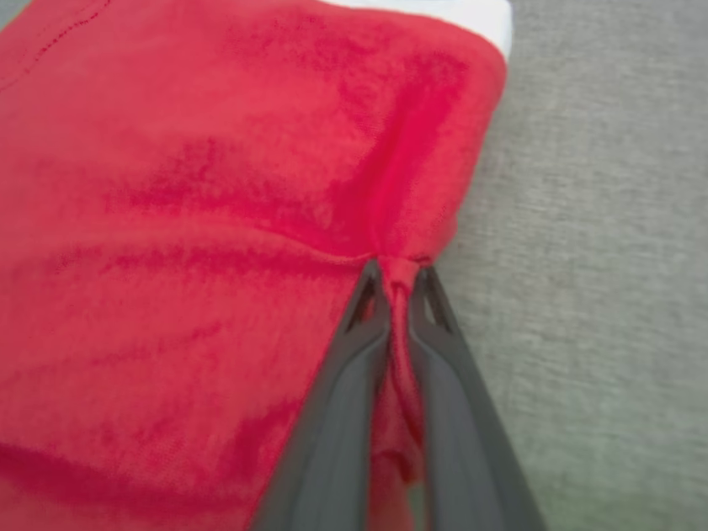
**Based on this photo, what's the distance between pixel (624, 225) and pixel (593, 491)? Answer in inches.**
~2.5 in

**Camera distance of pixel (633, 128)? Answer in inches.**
~4.2 in

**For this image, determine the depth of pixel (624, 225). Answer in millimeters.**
~98 mm

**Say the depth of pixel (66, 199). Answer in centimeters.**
~13.7 cm

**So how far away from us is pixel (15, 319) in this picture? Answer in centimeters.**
~12.9 cm

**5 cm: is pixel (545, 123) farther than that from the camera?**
yes

